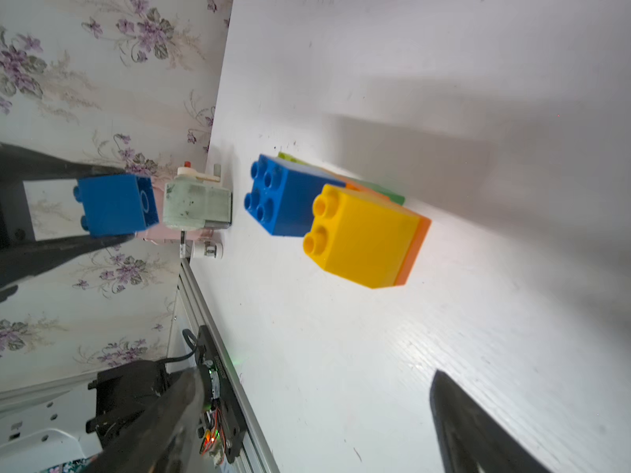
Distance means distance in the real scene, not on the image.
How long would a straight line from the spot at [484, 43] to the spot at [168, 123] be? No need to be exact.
55 centimetres
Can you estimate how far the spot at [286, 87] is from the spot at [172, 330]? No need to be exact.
62 centimetres
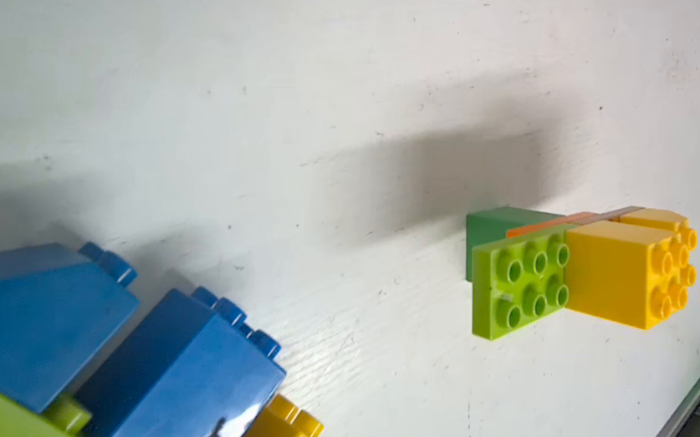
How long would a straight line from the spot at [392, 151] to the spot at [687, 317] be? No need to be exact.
37 centimetres
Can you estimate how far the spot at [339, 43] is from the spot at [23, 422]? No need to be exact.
14 centimetres
